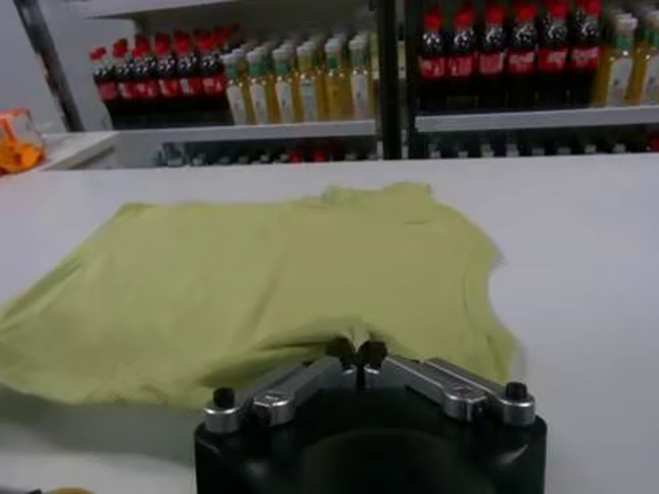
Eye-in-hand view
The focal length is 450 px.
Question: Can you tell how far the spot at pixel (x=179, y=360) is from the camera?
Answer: About 0.39 m

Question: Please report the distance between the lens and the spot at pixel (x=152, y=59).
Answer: About 1.30 m

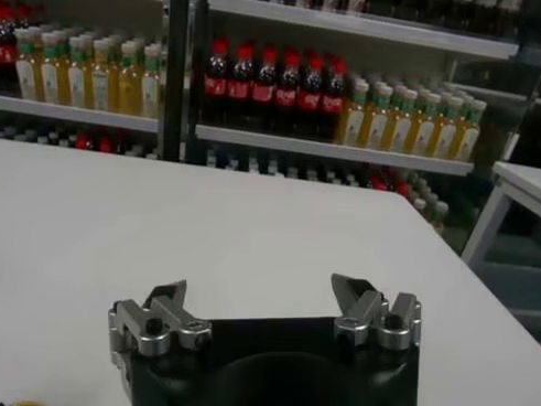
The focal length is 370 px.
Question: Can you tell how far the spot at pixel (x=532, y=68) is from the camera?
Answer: About 1.01 m

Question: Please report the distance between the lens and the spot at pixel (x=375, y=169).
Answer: About 1.35 m

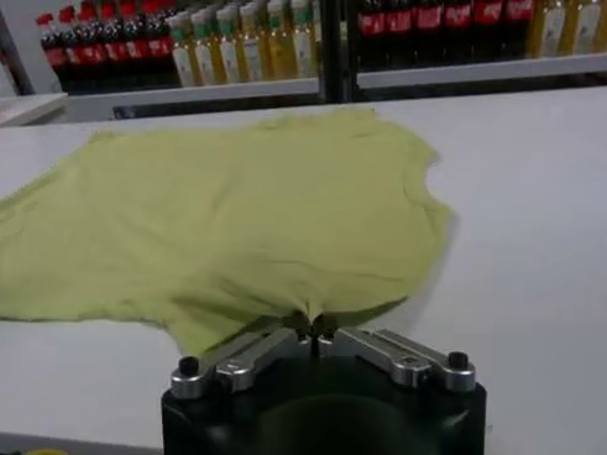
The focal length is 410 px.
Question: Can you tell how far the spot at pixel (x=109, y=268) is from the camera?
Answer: About 0.36 m

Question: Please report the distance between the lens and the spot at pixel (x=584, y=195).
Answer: About 0.38 m

